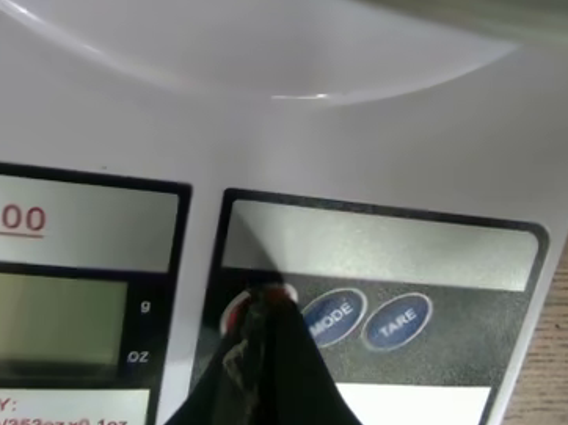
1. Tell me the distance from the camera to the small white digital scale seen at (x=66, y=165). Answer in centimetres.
About 8.3 centimeters.
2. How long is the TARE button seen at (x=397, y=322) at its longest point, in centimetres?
About 1.5 centimeters.
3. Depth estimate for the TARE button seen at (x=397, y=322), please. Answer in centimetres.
About 10.3 centimeters.
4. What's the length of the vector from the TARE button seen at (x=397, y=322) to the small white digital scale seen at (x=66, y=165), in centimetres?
About 7.0 centimeters.
